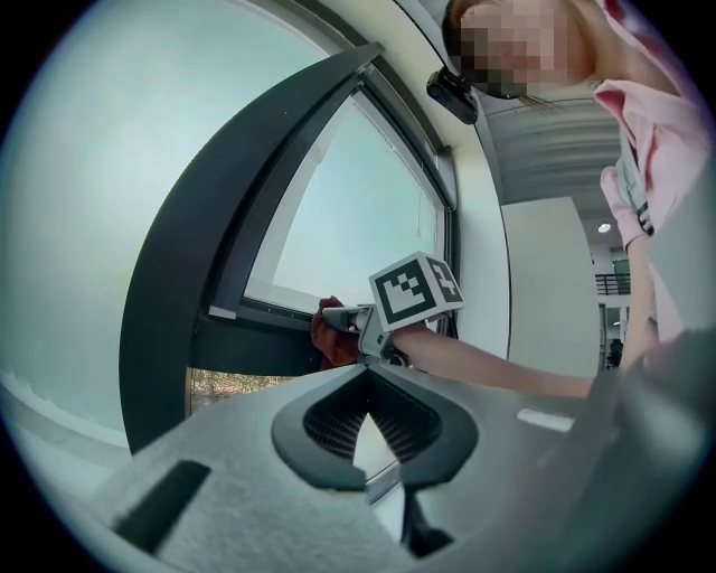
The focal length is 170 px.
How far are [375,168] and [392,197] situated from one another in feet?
0.398

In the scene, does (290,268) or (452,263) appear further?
(452,263)

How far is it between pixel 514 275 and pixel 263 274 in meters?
0.962

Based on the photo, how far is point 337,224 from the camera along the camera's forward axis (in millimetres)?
404

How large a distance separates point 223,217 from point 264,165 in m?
0.092

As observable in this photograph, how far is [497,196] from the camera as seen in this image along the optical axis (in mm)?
768

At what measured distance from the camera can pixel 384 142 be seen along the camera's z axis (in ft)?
1.872

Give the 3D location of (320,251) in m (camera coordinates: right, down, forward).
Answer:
(-0.092, -0.073, 0.369)

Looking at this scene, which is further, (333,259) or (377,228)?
(377,228)

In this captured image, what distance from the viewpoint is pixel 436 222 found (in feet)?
2.944

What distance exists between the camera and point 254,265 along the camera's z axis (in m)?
0.269

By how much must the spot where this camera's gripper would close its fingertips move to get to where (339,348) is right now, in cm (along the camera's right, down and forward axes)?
(-3.9, 3.8, 11.9)

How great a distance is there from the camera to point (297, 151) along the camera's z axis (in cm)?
23.3

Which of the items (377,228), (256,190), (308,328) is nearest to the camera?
(256,190)

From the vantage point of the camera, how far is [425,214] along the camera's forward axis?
0.802 m

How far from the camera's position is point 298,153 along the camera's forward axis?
23.5 cm

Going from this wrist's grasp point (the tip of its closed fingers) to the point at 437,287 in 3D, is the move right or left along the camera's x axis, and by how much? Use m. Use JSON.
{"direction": "right", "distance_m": 0.064}

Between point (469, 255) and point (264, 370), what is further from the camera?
point (469, 255)

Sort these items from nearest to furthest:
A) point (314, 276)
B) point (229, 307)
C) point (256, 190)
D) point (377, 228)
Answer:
point (229, 307) → point (256, 190) → point (314, 276) → point (377, 228)

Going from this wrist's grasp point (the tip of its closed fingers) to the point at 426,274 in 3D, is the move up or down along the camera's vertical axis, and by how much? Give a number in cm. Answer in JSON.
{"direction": "up", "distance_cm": 6.2}

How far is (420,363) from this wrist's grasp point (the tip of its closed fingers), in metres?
0.092

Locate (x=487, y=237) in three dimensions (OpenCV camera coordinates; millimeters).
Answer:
(668, -245, 767)

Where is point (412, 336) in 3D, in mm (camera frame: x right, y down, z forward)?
(55, 57, 176)

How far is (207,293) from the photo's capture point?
0.489 feet

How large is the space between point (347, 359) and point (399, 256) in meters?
0.462

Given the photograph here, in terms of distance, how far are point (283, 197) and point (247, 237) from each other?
16.2 centimetres

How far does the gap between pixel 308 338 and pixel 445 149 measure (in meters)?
1.623
